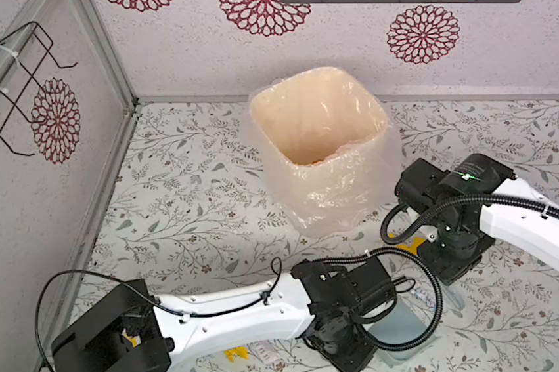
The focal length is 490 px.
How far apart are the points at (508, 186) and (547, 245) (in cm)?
7.8
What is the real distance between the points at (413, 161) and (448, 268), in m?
0.167
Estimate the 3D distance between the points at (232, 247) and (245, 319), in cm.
49.0
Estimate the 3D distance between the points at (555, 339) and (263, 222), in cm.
59.2
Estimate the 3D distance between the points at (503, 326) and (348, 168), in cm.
41.1
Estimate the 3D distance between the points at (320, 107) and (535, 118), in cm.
56.9
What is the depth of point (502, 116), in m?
1.212
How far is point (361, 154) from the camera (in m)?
0.791
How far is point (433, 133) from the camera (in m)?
1.177
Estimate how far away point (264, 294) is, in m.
0.529
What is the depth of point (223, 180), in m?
1.083
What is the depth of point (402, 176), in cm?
66.2
